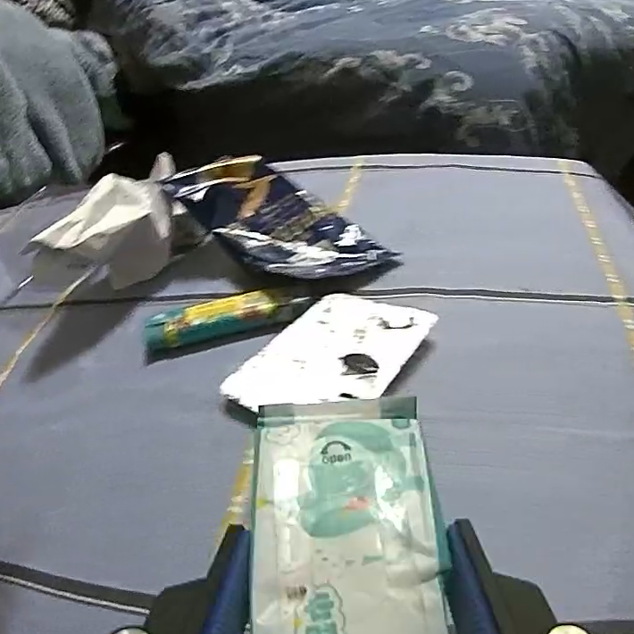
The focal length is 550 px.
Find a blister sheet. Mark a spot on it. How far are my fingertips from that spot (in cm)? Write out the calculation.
Where the fingertips would meet: at (357, 548), depth ≈ 12.9 cm
Blister sheet: at (340, 349), depth ≈ 22.6 cm
Forward = object depth − fingertip depth = 22.6 − 12.9 = 9.7 cm
Right of the fingertips ≈ -0.6 cm
Down from the fingertips ≈ -5.6 cm
Total distance = √(forward² + right² + down²) = √(9.7² + (-0.6)² + (-5.6)²) = 11.2 cm
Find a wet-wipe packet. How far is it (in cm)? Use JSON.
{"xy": [354, 591], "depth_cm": 10.5}
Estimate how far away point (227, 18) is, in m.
0.680
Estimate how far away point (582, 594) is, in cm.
15.0
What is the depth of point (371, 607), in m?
0.103
